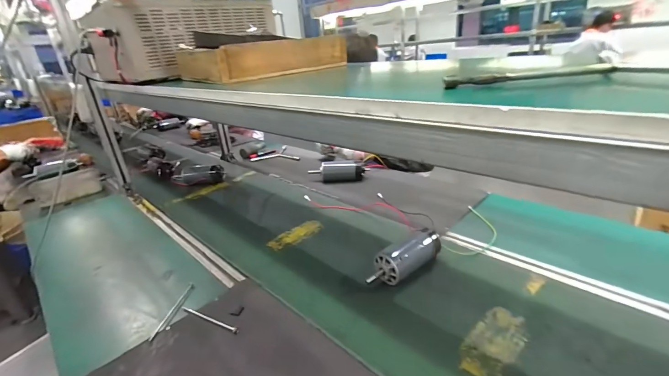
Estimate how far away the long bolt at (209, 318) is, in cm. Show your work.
Endpoints: (182, 307), (238, 332)
Physical span ~ 11.6 cm
Span in pixels = sqrt((238 - 182)**2 + (332 - 307)**2) = 61 px
Focal length ~ 330 px
Depth = focal length * physical span / span in pixels = 330 * 11.6 / 61 = 62.8 cm
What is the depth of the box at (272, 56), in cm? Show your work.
Endpoints: (178, 69), (346, 51)
Physical span ~ 38.9 cm
Span in pixels = sqrt((346 - 178)**2 + (69 - 51)**2) = 169 px
Depth = focal length * physical span / span in pixels = 330 * 38.9 / 169 = 76.0 cm
